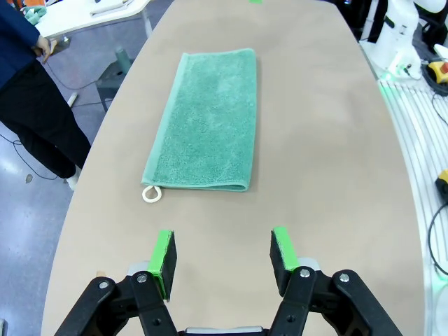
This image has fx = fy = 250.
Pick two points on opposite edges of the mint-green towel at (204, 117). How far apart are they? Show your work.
Physical size ≈ 17.6 cm
Opposite edges: (163, 114), (255, 121)
Apparent size = sqrt((255 - 163)^2 + (121 - 114)^2) = 92 px
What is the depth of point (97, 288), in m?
0.09
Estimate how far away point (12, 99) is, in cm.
70.5
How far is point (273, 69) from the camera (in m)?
0.52
